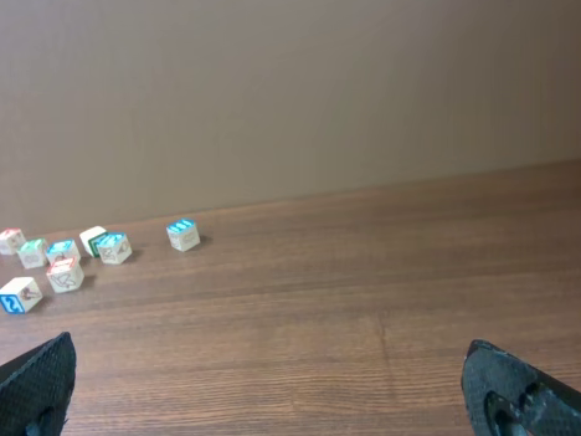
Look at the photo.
Does the blue-edged cube at (114, 247) measure wider than 0.026 m across?
yes

